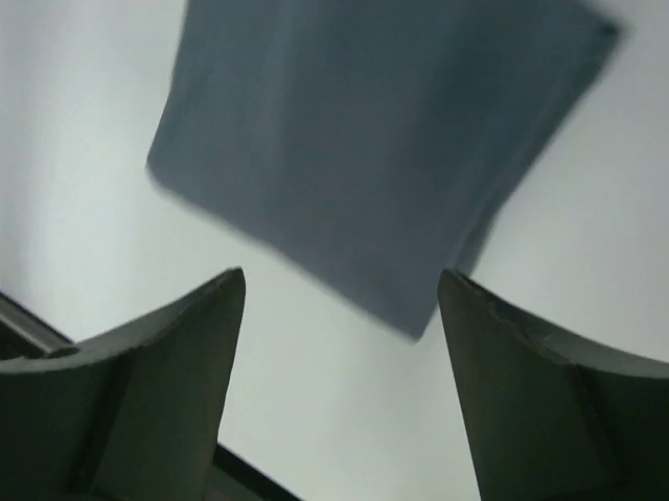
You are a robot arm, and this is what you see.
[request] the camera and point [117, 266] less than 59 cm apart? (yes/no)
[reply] yes
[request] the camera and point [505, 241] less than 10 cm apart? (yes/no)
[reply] no
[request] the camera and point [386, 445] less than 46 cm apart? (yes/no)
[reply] yes
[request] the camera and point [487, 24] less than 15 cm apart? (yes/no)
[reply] no
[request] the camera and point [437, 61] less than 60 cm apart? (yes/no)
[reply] yes
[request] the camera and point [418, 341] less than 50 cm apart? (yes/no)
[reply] yes
